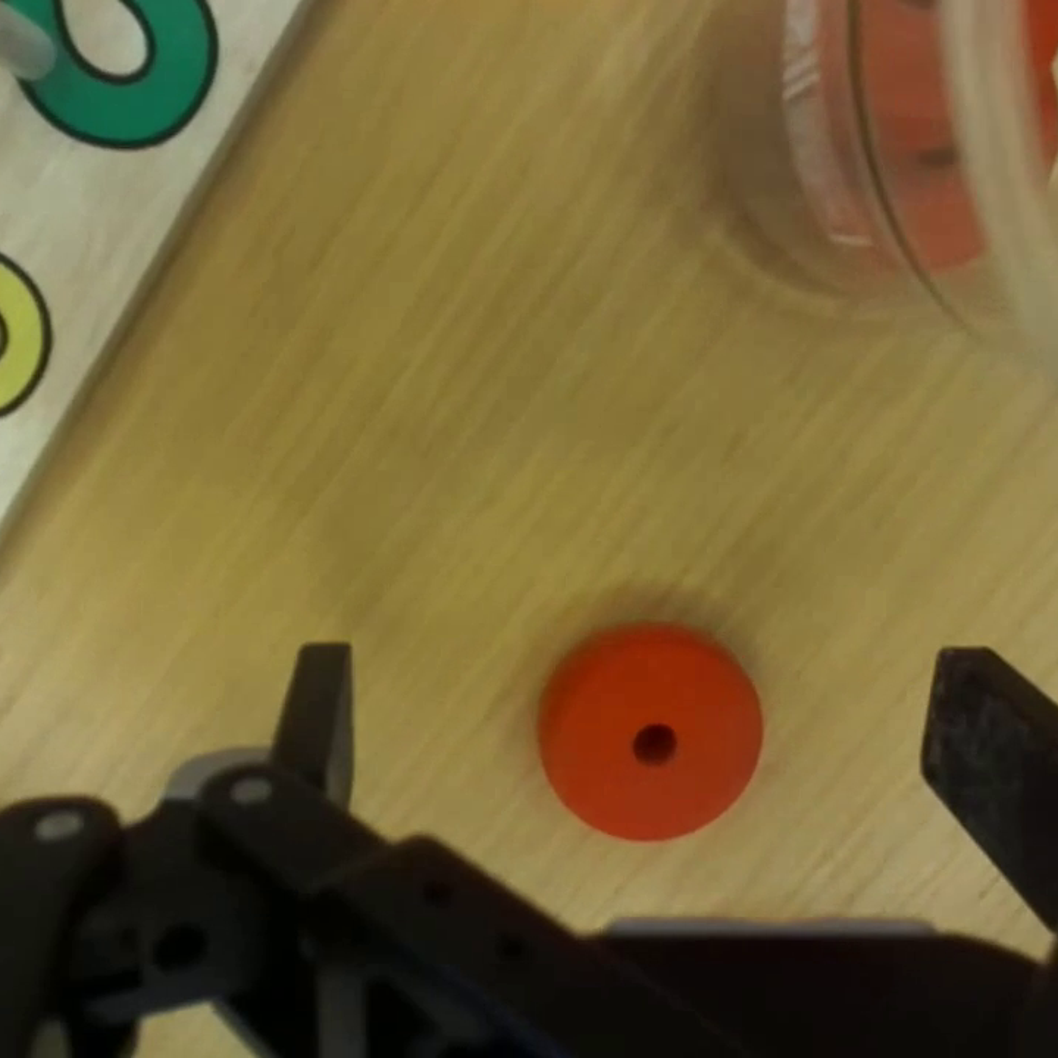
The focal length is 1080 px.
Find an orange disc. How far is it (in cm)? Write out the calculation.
Position in the image: (648, 703)
Endpoints: (540, 732), (761, 732)
Apparent size = 761 - 540 = 221 px
Physical size ≈ 3.7 cm
Distance from the camera = focal length * physical size / apparent size = 1080 * 3.7 / 221 = 18.1 cm
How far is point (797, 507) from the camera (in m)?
0.18
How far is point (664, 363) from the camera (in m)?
0.17
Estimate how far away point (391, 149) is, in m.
0.16
